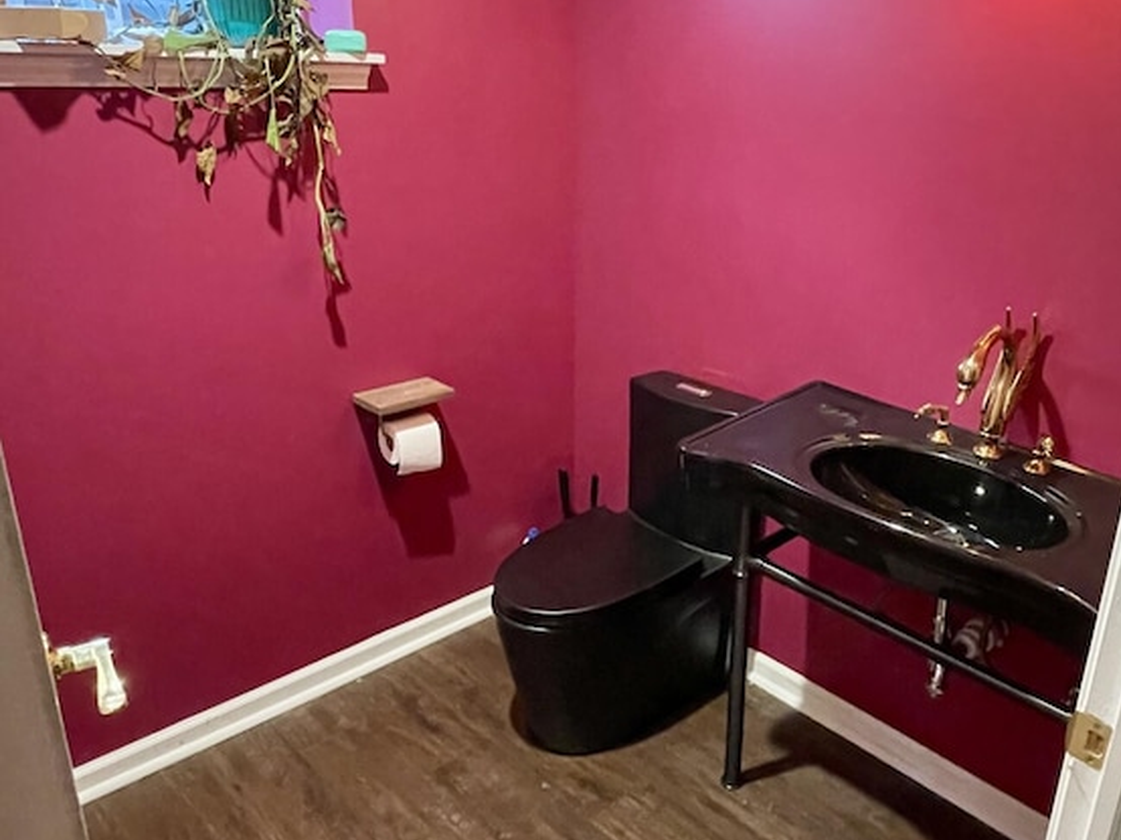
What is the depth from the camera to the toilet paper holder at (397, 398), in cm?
223.4
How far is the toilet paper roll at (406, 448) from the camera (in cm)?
223.0
